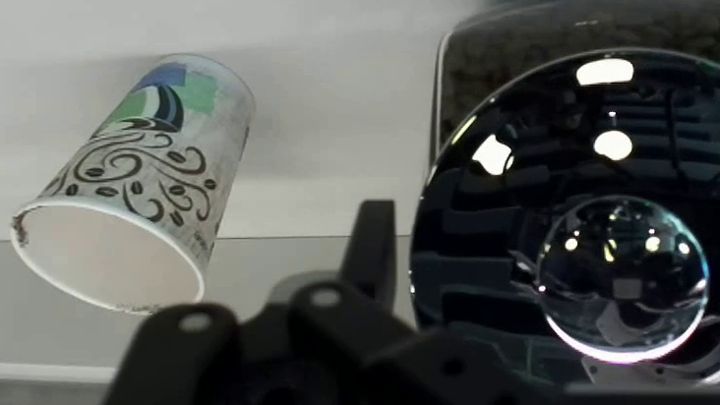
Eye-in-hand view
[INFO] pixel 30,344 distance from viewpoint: 51.3 centimetres
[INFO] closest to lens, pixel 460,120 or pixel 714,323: pixel 714,323
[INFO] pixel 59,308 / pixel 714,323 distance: 45.6 centimetres
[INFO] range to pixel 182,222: 32.8 centimetres
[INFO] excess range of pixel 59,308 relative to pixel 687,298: 35.0 centimetres
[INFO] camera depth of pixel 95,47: 40.1 centimetres
